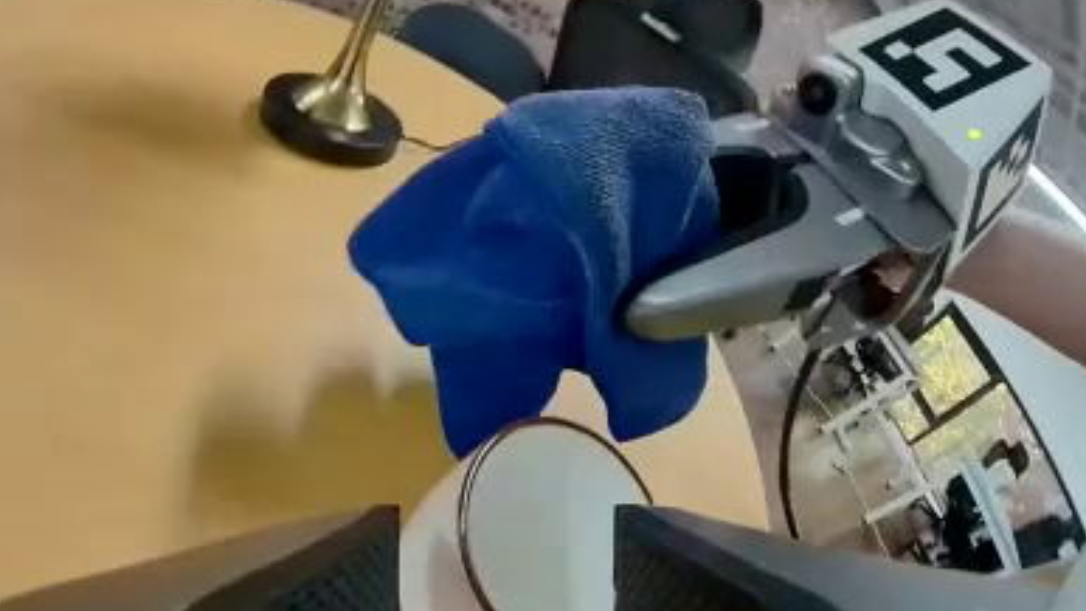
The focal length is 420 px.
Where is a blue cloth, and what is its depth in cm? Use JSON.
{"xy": [505, 254], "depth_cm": 14.4}
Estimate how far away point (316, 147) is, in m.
0.32
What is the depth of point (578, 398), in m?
0.31
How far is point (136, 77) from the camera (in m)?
0.27
